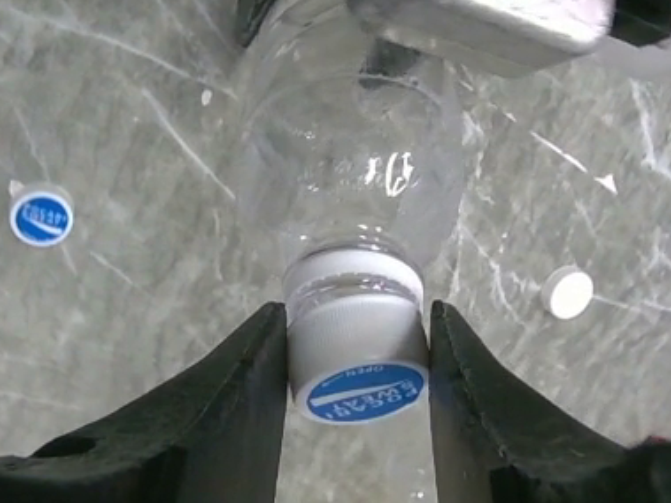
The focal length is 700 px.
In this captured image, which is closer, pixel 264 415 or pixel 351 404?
pixel 264 415

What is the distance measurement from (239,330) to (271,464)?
0.082ft

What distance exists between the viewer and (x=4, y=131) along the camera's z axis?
351 mm

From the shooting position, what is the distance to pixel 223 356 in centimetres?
11.2

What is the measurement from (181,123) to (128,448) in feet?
1.054

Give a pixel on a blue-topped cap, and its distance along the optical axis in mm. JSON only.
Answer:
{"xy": [358, 365], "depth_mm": 134}

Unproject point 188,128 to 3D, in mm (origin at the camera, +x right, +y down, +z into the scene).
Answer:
(-79, -67, 380)

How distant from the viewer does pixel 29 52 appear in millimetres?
341

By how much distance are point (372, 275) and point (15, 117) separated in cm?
27.1

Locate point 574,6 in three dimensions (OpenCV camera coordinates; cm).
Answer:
(3.9, -4.0, 11.1)

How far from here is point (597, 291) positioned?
1.759 ft

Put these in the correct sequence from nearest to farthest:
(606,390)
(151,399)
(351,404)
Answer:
(151,399)
(351,404)
(606,390)

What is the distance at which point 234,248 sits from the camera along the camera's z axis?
41.8cm

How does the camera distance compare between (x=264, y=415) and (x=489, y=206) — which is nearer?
(x=264, y=415)

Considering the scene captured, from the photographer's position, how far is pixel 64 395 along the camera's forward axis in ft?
1.372

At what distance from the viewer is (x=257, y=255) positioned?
0.425 m

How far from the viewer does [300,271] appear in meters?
0.152

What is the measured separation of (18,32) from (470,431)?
327 millimetres
